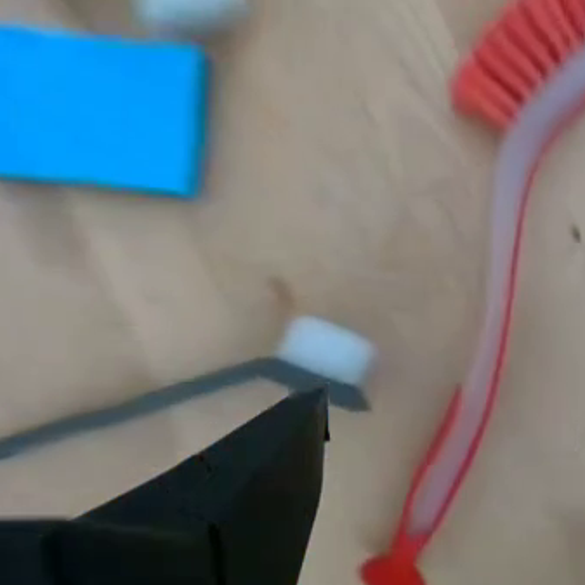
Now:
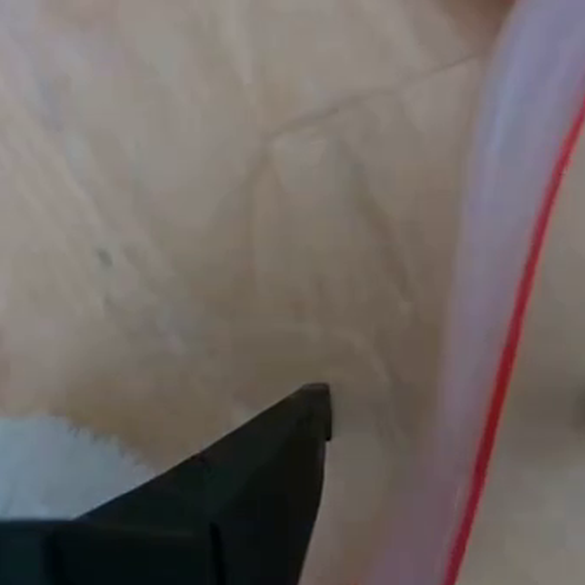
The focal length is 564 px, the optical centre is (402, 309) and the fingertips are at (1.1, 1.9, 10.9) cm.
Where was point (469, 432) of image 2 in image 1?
[498, 313]
